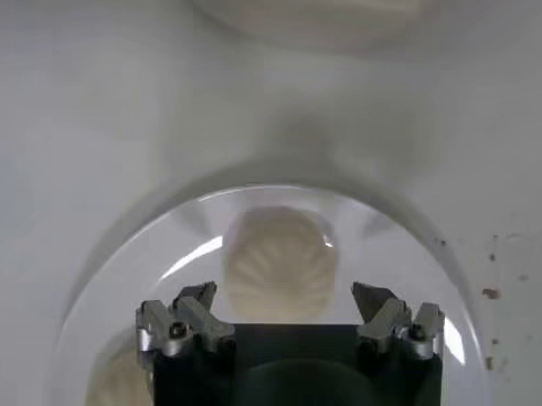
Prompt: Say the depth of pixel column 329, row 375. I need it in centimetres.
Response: 12.9

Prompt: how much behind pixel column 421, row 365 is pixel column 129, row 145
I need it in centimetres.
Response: 13.8

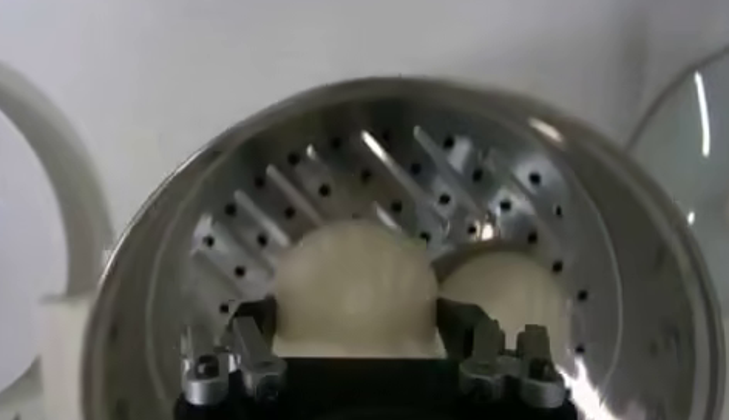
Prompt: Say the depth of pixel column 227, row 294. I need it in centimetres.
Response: 29.7

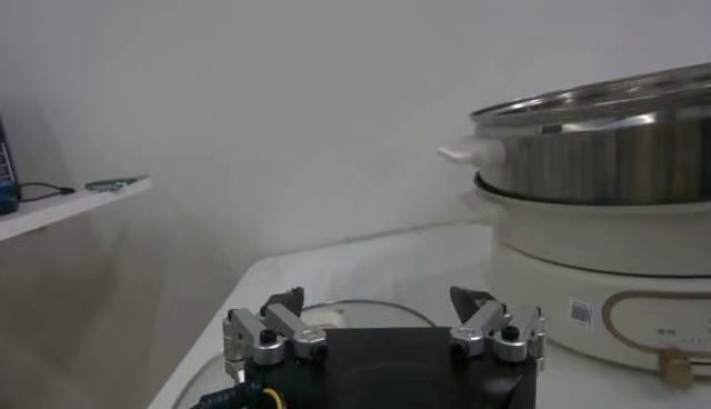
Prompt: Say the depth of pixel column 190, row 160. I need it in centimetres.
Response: 70.6

